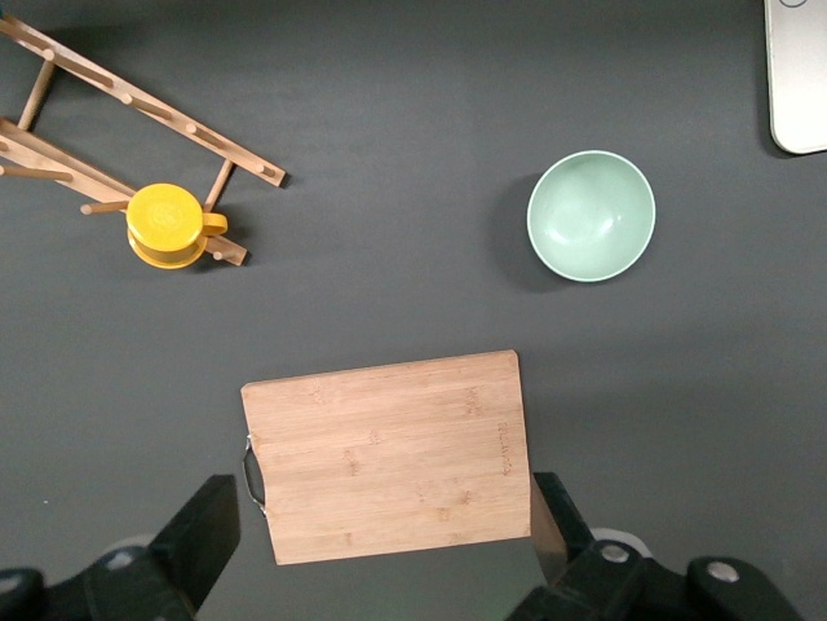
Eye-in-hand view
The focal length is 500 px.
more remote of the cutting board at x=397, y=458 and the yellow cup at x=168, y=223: cutting board
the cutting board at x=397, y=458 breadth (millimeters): 324
